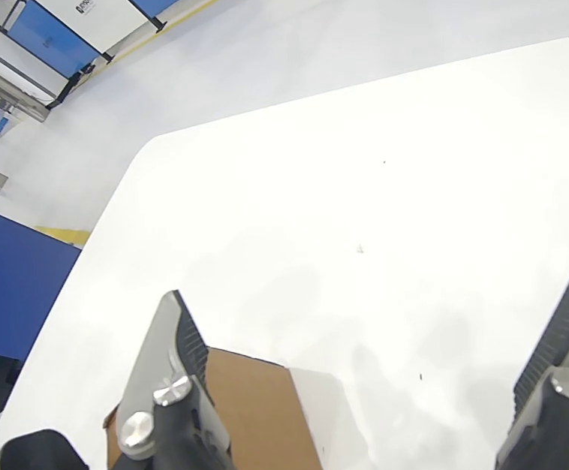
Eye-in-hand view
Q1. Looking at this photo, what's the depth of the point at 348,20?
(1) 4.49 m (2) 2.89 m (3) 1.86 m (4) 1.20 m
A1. 3

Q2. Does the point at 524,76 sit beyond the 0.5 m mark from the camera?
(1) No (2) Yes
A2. 1

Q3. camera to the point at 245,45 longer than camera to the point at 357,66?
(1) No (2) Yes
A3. 2

